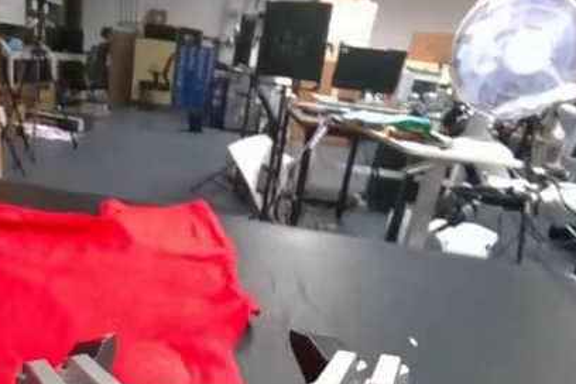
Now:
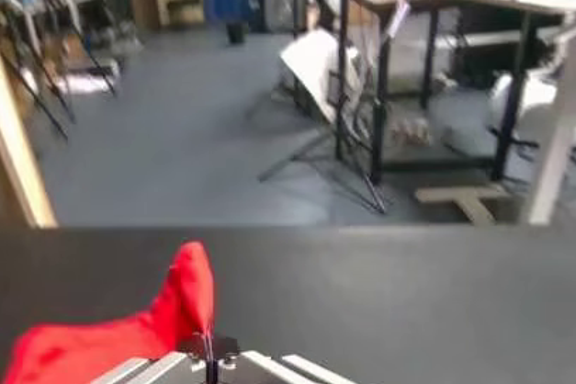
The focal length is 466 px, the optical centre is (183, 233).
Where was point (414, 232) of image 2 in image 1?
[254, 223]
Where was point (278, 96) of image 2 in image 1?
[221, 181]
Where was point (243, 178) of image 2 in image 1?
hidden
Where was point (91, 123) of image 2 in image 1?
[49, 166]
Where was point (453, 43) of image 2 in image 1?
[369, 171]
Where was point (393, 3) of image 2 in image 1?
[316, 124]
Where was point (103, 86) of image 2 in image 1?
[66, 137]
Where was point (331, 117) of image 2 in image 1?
[259, 203]
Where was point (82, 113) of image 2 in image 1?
[42, 156]
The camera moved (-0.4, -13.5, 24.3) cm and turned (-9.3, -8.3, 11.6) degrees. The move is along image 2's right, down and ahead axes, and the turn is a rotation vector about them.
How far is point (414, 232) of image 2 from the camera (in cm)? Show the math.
Same point in image 1: (254, 223)
Lens distortion: small
Corrected for the turn = (254, 223) rotated by (9.3, 8.3, -11.6) degrees = (315, 123)
Disparity in y = 123 - 232 = -109 px
Pixels from centre = 123 - 233 = -110 px
Depth = (focal length * move down - pixels from centre * move ahead) / disparity = (466 * (-13.5) - (-110) * 24.3) / (-109) = (-6291 - (-2673)) / (-109) = -3618 / (-109) = 33.2 cm
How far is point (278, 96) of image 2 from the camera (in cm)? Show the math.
Same point in image 1: (221, 181)
Lens distortion: small
Corrected for the turn = (221, 181) rotated by (9.3, 8.3, -11.6) degrees = (272, 87)
Disparity in y = 87 - 96 = -9 px, too small to triangulate
Depth ~ 332.5 cm
